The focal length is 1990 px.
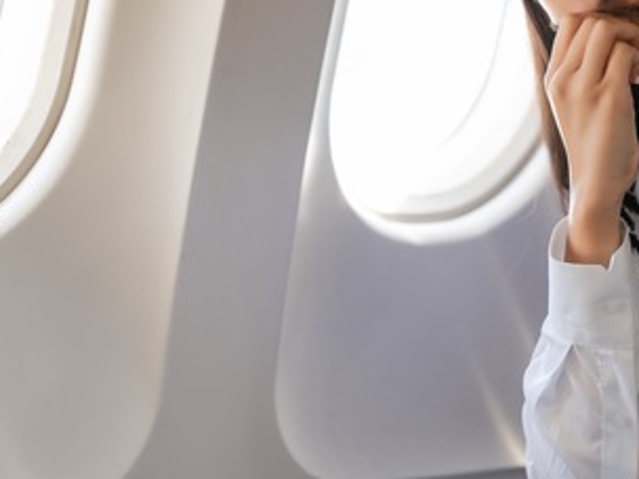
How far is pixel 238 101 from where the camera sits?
311 centimetres

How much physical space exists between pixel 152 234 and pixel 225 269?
13cm

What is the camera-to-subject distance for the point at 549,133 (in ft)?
8.48

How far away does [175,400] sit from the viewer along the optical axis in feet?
10.4

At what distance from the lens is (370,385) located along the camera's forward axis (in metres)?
3.45

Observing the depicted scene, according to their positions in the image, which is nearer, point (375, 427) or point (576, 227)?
point (576, 227)

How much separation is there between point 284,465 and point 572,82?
3.71ft

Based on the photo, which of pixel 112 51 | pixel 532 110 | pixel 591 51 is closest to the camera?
pixel 591 51

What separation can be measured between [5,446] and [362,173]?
0.90 m

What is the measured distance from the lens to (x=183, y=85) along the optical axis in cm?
312

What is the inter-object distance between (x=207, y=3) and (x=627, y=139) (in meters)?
0.87

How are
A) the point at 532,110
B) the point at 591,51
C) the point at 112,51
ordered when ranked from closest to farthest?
the point at 591,51 → the point at 112,51 → the point at 532,110

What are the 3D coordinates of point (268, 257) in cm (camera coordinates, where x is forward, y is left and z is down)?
(320, 8, 3)

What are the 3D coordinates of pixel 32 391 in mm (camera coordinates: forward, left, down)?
(3114, 438, 234)

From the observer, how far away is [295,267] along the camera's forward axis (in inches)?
131

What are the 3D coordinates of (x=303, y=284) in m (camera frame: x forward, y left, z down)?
(3.34, 0.03, 0.08)

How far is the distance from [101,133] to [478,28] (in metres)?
1.00

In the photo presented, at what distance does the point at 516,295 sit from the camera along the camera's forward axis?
3629 mm

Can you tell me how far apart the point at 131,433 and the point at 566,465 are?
0.88m

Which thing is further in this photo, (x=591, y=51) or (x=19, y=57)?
(x=19, y=57)

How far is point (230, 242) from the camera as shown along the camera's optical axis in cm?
316

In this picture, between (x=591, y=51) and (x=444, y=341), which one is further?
(x=444, y=341)

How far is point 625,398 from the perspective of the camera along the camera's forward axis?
246 centimetres
